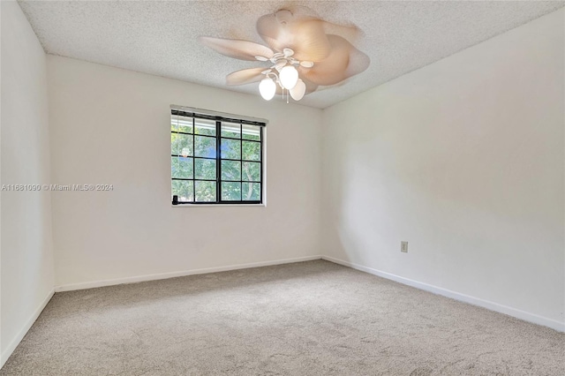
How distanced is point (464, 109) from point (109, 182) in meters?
3.67

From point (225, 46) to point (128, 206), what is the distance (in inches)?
82.9

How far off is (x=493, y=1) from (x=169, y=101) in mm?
3206

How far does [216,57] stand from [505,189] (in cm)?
290

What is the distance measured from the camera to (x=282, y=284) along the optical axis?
10.8 feet

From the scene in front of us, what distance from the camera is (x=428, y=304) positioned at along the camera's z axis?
106 inches

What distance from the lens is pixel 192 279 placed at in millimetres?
3441

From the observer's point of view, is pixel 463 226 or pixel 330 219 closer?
pixel 463 226

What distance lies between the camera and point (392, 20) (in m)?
2.33

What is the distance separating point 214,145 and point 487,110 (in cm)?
300

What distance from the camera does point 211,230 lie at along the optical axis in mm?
3789

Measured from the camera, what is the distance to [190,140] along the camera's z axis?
3.74 m

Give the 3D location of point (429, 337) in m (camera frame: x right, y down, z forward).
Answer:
(1.02, 1.04, 2.04)

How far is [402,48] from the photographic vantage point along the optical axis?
276 centimetres

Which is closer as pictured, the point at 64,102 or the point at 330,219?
the point at 64,102

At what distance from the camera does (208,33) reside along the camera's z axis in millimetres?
2539

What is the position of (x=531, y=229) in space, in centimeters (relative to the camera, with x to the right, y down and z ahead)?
(197, 32, 233)

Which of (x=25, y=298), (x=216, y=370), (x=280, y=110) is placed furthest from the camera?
(x=280, y=110)

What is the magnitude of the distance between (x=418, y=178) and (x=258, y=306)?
7.00ft

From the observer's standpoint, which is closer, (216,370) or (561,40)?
(216,370)

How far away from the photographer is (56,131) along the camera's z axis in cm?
296

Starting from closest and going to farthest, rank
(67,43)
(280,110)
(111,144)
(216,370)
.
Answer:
(216,370) → (67,43) → (111,144) → (280,110)

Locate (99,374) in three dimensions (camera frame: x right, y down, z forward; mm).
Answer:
(-1006, 1025, 1621)
